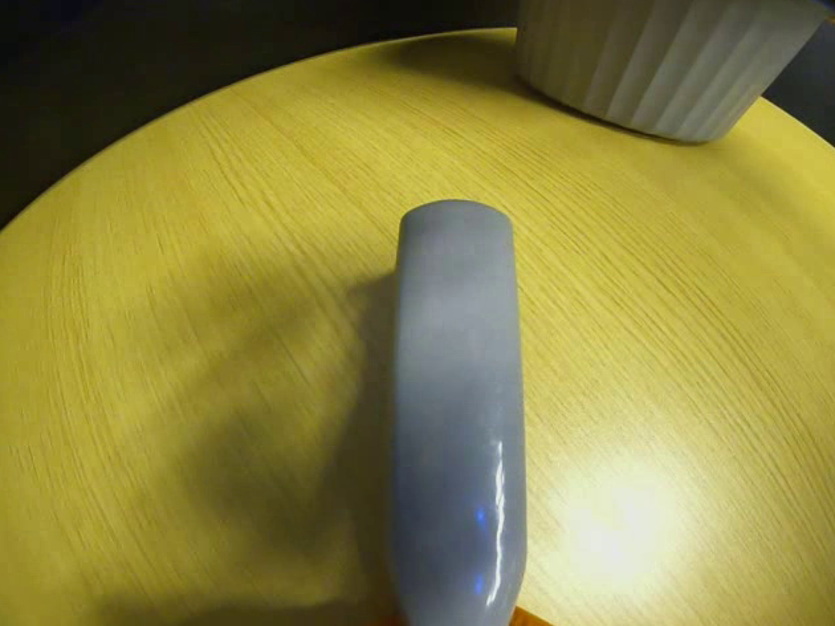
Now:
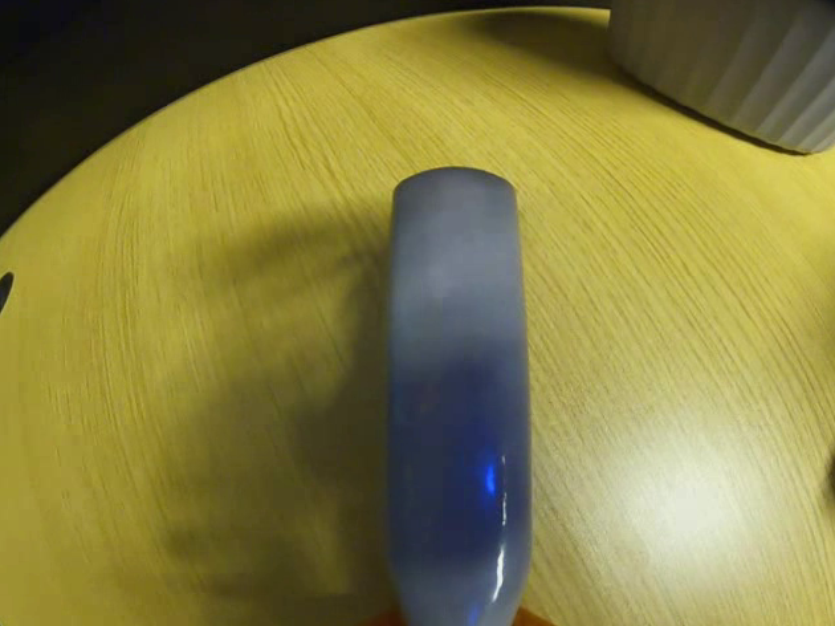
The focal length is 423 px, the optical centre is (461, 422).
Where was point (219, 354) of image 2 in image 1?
[183, 390]
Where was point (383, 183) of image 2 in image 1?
[323, 213]
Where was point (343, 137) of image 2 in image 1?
[277, 173]
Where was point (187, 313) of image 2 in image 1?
[145, 354]
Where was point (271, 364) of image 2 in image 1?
[237, 393]
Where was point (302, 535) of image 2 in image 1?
[296, 556]
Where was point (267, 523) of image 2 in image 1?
[257, 550]
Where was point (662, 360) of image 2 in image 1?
[602, 343]
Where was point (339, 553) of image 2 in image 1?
[336, 569]
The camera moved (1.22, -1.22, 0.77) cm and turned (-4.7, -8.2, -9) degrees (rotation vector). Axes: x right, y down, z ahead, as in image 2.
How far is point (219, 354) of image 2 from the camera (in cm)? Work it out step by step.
Same point in image 1: (183, 390)
Lens distortion: too large to triangulate
Estimated depth ≈ 15.7 cm
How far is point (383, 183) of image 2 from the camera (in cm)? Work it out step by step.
Same point in image 1: (323, 213)
Lens distortion: too large to triangulate
Estimated depth ≈ 16.1 cm
